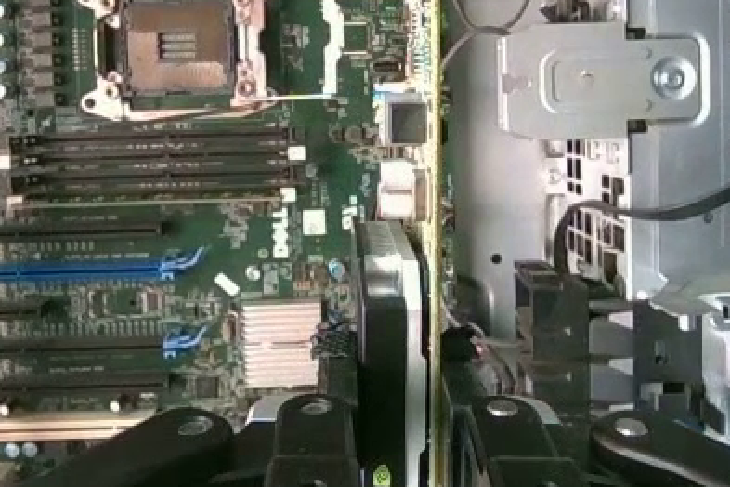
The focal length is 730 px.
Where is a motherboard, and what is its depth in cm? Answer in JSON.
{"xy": [164, 101], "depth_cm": 38.4}
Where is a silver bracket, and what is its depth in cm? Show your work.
Location: (573, 80)
Edge pixels: (498, 80), (699, 80)
Size in the image = 699 - 498 = 201 px
Physical size ~ 8.6 cm
Depth = focal length * physical size / size in the image = 730 * 8.6 / 201 = 31.2 cm
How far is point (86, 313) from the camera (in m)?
0.39
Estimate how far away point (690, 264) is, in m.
0.31
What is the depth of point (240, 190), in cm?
38.4
